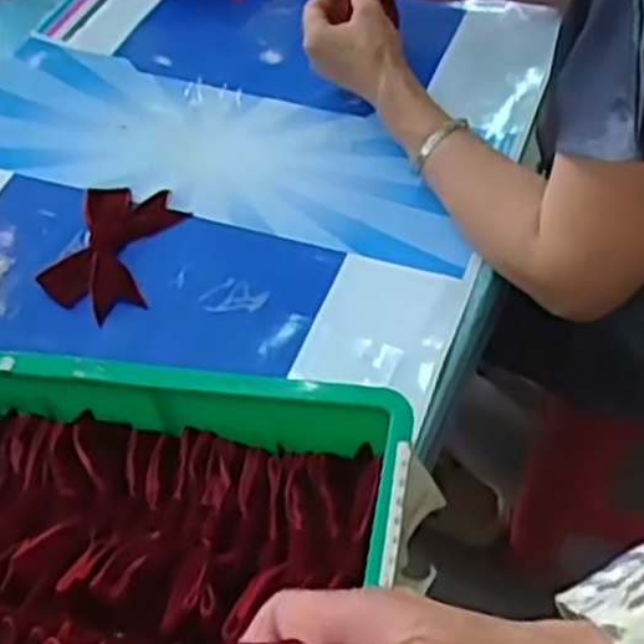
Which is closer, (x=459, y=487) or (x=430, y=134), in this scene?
(x=430, y=134)

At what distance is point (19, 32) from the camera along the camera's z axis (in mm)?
1021

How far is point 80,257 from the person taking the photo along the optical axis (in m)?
0.798

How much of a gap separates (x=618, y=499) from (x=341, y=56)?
668mm

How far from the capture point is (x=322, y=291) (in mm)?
761

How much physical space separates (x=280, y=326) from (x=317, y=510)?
0.196m

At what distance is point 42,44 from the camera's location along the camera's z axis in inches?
39.13

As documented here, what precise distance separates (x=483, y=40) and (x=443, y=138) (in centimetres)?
24.4

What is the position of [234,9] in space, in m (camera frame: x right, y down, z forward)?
(-0.100, -0.356, 1.045)

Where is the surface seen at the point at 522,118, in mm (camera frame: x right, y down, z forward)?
(187, -189, 853)

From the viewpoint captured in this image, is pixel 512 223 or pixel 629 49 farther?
pixel 512 223

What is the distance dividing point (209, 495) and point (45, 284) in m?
0.274

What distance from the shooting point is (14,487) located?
622mm

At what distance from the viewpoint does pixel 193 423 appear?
2.098ft

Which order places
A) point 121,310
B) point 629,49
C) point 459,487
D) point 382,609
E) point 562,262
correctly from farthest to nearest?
point 459,487, point 121,310, point 562,262, point 629,49, point 382,609

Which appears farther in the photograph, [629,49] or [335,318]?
[335,318]

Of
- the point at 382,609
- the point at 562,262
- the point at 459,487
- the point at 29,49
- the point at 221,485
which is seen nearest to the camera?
the point at 382,609

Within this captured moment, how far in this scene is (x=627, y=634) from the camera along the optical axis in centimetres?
28.6

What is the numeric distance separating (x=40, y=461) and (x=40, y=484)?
0.016 meters

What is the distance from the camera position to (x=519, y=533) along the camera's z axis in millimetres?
1439

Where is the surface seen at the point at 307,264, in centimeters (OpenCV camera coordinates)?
(-1.2, -4.9, 78.0)

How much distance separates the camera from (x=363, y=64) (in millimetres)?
801
